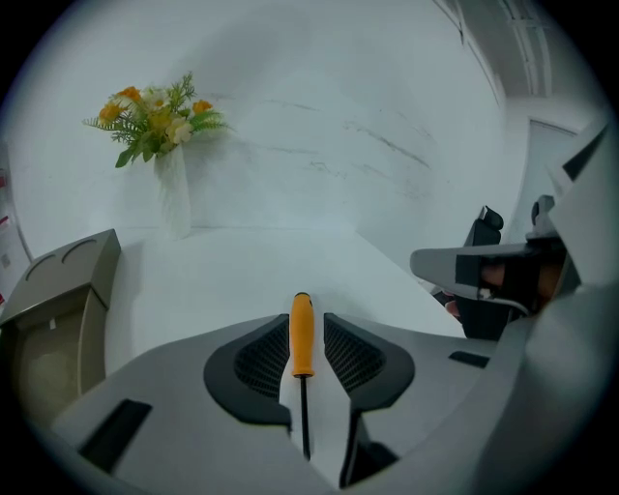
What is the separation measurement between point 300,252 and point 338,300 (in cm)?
13.4

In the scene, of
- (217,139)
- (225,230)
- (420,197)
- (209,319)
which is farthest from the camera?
(420,197)

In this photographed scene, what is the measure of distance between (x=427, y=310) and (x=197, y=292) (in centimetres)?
37.1

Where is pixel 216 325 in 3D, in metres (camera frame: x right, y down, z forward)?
(-0.107, 0.091, 0.138)

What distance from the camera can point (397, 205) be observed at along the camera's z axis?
0.478 meters

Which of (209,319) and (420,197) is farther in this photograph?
(420,197)

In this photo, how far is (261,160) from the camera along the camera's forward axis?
0.957ft

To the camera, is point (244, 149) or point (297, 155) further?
point (297, 155)

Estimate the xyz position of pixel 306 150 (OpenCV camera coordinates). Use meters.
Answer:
(-0.009, -0.229, 0.309)

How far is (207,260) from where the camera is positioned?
0.225m

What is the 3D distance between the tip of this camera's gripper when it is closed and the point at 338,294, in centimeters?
12.1

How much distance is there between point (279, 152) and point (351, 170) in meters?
0.199

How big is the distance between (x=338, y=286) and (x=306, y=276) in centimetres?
5.6

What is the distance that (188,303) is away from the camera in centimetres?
14.9

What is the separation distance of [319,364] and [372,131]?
51.1 cm

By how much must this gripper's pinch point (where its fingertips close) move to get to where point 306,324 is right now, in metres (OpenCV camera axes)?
(-0.012, 0.028, 0.032)

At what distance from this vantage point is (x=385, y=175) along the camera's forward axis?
1.322 ft

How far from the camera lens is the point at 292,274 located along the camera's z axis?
0.244 m

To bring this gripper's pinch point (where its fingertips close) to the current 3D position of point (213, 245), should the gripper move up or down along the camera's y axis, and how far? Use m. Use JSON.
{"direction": "up", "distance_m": 0.056}

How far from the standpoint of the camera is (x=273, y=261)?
0.263m

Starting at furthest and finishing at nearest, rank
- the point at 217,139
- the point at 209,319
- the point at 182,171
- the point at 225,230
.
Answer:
the point at 225,230 > the point at 217,139 > the point at 182,171 > the point at 209,319

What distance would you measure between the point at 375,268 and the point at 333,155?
0.968 ft

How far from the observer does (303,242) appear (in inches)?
13.70

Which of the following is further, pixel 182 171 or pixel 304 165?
pixel 304 165

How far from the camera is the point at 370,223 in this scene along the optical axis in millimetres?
481

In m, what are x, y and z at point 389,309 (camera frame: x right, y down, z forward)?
(0.127, 0.102, 0.206)

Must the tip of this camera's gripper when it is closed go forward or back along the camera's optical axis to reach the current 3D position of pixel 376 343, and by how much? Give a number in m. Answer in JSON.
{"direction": "back", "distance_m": 0.047}
